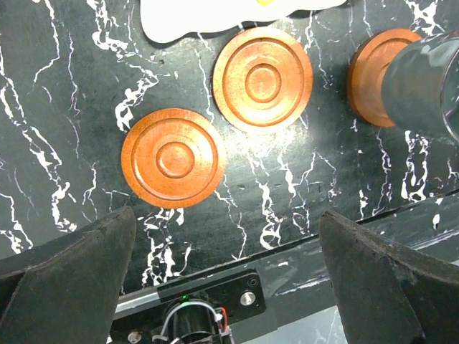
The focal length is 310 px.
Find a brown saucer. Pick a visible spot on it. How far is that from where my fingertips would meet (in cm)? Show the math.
Where the fingertips would meet: pixel (226, 212), depth: about 14.9 cm
Brown saucer: pixel (368, 75), depth: about 34.7 cm
Ahead = object depth - fingertip depth = 34.7 - 14.9 = 19.8 cm
Right of the fingertips: about 15.8 cm
Down from the fingertips: about -13.0 cm
Total distance = sqrt(ahead^2 + right^2 + down^2) = sqrt(19.8^2 + 15.8^2 + (-13.0)^2) = 28.5 cm
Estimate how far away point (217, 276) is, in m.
0.397
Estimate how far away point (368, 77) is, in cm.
34.7
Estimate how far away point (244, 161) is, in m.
0.358
